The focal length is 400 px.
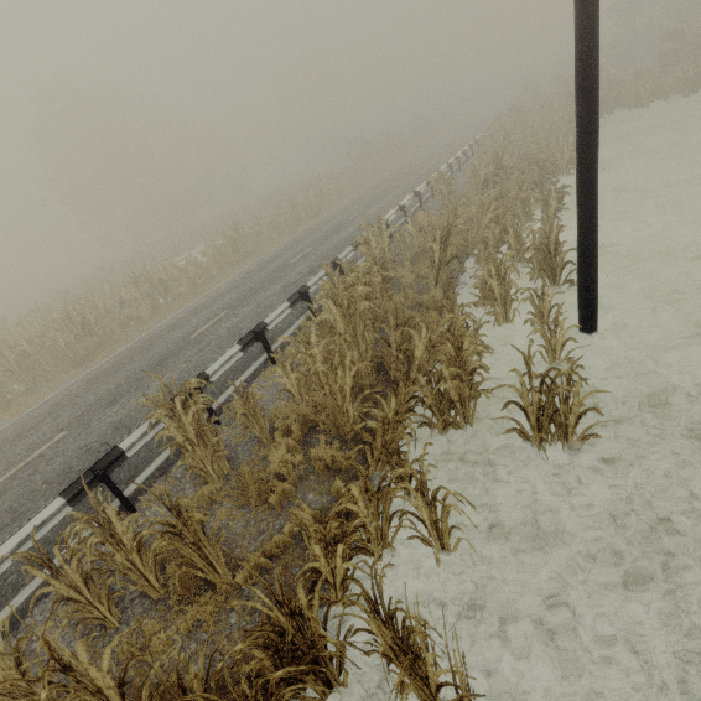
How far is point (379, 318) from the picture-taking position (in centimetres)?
931

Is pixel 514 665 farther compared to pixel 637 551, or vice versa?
pixel 637 551

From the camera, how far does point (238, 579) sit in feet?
13.9

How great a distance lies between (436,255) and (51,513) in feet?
27.3

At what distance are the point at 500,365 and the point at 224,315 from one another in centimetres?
873

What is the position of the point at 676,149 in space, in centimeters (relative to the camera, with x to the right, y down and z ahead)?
(1319, -815, 1655)

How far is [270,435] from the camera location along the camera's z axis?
6.72 meters

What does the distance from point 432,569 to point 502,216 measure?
401 inches

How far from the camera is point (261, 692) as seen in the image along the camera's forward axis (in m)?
3.23

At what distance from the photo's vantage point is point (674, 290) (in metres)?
8.00

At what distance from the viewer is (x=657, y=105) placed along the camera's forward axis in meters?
24.0

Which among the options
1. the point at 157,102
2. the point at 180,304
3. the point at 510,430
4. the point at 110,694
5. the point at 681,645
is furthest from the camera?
the point at 157,102

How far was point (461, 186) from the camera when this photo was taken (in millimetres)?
19923

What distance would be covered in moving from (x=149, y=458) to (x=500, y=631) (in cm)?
597

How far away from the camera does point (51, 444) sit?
842 cm

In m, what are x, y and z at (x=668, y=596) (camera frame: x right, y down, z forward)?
(2.90, 2.25, 3.67)

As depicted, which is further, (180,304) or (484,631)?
(180,304)

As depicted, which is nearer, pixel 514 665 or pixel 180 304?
pixel 514 665

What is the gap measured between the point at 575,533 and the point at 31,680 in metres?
4.96

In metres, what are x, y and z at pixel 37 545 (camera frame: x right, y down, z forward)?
(-3.04, 1.89, 3.73)

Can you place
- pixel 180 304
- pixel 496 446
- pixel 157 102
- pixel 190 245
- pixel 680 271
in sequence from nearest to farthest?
pixel 496 446, pixel 680 271, pixel 180 304, pixel 190 245, pixel 157 102
